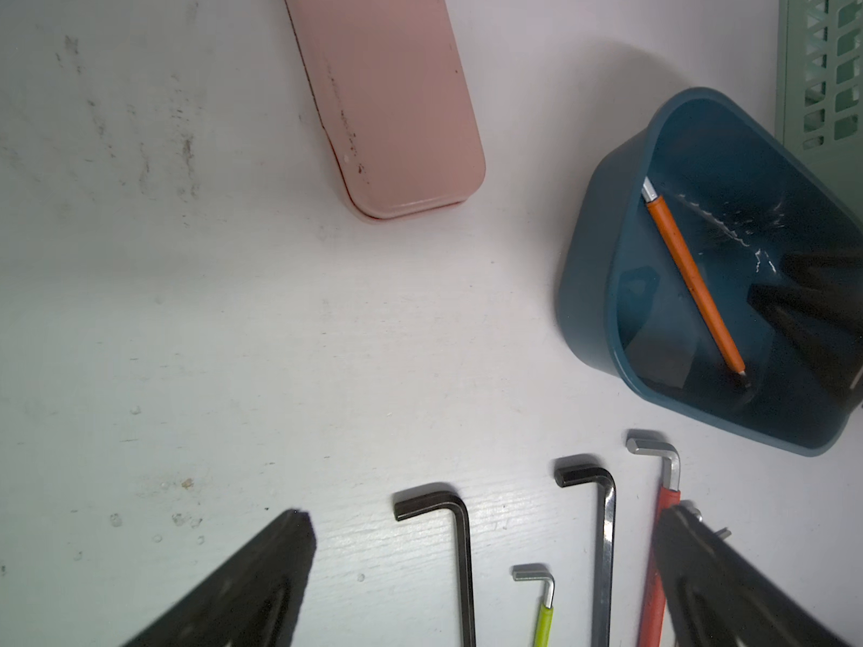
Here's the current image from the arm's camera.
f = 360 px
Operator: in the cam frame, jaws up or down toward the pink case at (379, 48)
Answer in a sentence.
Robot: For the jaws to point directly at the pink case, the camera frame direction is up.
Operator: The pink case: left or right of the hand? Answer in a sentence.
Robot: Aligning the TCP with the pink case requires a shift to the left.
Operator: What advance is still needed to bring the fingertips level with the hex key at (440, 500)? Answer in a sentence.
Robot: Counting only the direction the gripper points, the hex key at (440, 500) is ahead of the jaw tips by 7.9 centimeters.
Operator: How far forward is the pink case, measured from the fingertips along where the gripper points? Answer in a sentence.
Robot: Measured along the approach axis, the fingertips are short of the pink case by 13.8 centimeters.
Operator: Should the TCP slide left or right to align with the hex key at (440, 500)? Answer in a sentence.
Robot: In the photo, the hex key at (440, 500) is found to the left of the gripper.
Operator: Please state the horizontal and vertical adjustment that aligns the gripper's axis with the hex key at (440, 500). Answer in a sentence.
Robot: The alignment correction needed for the hex key at (440, 500) in the tool frame is 2.6 centimeters left and 9.2 centimeters down.
